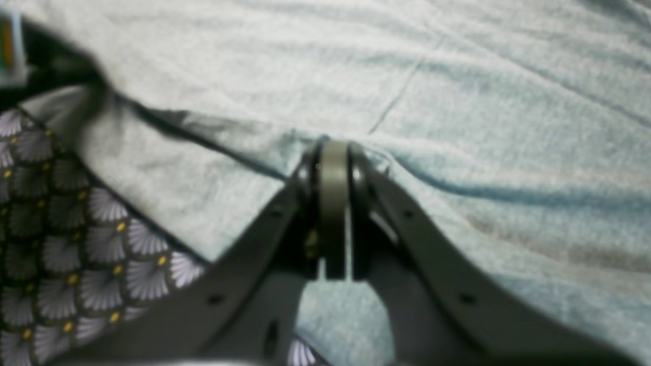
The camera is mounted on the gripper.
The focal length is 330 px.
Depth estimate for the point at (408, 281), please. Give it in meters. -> Looks like 0.071 meters.
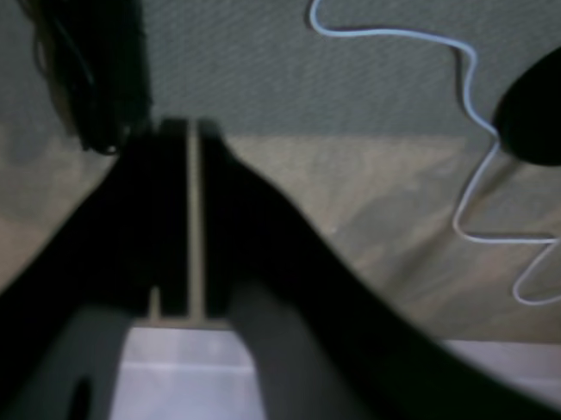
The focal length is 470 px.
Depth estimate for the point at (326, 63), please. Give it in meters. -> Looks like 0.427 meters.
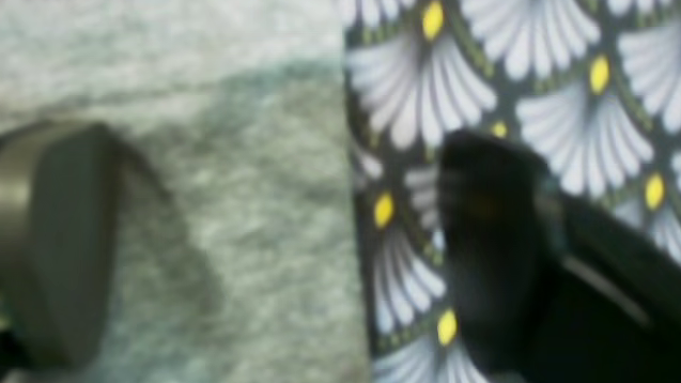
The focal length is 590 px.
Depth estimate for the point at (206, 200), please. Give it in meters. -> Looks like 0.115 meters.
